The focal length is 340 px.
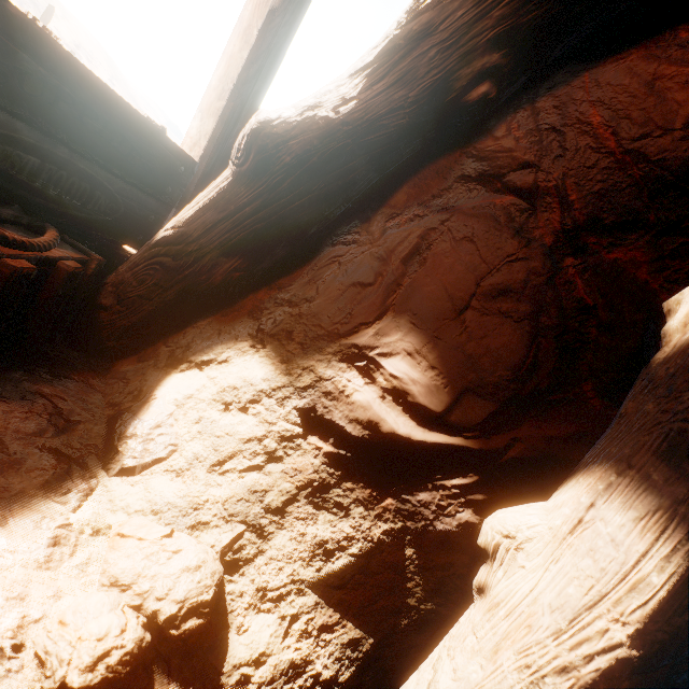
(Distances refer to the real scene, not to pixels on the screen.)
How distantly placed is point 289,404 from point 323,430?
15 cm

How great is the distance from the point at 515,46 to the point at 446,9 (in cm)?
27

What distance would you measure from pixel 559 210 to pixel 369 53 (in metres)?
0.88

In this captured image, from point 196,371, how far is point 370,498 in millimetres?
826

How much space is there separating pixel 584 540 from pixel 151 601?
1.02 meters

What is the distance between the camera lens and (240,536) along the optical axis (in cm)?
105

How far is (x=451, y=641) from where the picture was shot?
36.9 inches

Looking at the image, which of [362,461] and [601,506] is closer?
[601,506]

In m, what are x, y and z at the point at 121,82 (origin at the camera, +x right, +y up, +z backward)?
(-45.63, 53.55, -70.38)

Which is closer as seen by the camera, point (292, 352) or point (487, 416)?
point (487, 416)

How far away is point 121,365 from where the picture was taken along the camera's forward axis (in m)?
1.70

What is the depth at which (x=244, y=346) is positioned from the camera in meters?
1.36

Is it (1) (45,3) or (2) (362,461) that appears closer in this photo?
(2) (362,461)

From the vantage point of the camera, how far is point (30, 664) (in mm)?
693

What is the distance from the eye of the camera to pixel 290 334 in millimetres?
1312

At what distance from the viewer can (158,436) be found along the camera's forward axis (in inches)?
48.2

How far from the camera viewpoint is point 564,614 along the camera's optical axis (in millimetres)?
732

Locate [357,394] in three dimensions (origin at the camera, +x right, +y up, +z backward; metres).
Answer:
(0.05, -0.17, -1.17)

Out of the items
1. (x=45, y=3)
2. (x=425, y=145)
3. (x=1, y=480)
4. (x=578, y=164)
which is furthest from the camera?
(x=45, y=3)

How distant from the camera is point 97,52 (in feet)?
217

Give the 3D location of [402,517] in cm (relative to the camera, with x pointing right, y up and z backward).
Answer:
(18, -55, -111)

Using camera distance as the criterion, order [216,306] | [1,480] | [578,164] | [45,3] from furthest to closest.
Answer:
1. [45,3]
2. [216,306]
3. [578,164]
4. [1,480]

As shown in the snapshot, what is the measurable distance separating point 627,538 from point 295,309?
3.84 ft
